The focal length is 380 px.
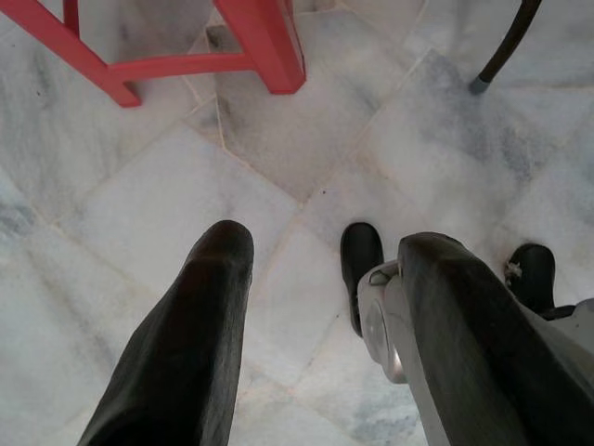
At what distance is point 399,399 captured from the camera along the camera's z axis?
2.083ft

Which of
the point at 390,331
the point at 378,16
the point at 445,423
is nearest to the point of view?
the point at 445,423

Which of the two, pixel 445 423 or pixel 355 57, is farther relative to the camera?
pixel 355 57

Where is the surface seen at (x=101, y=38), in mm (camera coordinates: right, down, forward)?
(-338, -317, 642)

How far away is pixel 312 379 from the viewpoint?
0.647 meters

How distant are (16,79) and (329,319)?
0.682 m

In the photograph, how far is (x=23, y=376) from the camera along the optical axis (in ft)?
2.284

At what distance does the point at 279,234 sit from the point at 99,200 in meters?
0.323

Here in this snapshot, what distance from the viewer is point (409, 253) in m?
0.094

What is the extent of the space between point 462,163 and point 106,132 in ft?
1.991

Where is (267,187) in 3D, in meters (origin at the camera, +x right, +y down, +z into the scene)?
(-0.053, -0.062, 0.640)

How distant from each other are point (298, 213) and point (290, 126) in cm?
14.5

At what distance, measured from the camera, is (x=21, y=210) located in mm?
673

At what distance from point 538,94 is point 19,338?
1000 mm

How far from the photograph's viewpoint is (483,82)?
61.5cm

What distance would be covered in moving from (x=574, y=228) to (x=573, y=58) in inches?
10.79

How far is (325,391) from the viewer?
0.646 meters

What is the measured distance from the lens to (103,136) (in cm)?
65.0

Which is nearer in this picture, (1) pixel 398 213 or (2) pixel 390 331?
(2) pixel 390 331

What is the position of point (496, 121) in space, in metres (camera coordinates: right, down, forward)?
(0.324, -0.169, 0.618)

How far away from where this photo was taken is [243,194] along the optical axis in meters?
0.644

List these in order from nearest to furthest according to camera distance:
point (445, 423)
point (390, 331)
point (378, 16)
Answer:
point (445, 423) → point (390, 331) → point (378, 16)

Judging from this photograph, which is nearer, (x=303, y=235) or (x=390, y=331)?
(x=390, y=331)
